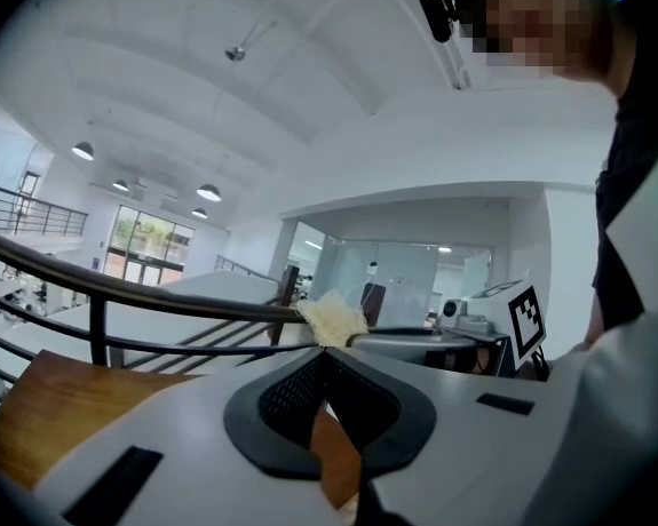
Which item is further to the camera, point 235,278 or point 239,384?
point 235,278

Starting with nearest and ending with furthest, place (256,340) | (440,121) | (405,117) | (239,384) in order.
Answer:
(239,384)
(440,121)
(405,117)
(256,340)

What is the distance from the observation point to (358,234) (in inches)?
162.59

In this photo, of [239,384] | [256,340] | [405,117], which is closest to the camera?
[239,384]

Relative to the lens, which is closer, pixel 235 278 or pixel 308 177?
pixel 235 278

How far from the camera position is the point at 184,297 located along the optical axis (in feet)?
1.714

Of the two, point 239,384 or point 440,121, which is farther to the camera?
point 440,121

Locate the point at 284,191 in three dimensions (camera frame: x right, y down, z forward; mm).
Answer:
(-865, -1401, 3143)

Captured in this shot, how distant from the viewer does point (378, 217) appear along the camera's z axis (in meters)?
3.405

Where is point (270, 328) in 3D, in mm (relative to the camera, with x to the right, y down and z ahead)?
(-868, 993, 2410)

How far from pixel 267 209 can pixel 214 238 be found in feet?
11.560

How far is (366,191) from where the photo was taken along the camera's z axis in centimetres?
174.9

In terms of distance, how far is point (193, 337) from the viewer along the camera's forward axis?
5.330 feet

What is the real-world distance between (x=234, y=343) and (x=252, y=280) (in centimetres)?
89.7

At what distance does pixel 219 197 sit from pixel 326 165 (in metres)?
2.497

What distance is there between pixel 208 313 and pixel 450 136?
2.176 meters

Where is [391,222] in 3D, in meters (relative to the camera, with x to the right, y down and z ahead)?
(1.280, -0.821, 3.345)

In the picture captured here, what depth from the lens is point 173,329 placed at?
4.858 ft

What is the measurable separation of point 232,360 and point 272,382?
8.491 feet

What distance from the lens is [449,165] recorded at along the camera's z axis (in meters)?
1.173

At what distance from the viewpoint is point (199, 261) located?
5317mm

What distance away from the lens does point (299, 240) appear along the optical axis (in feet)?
13.972

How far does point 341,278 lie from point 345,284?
18.7 cm
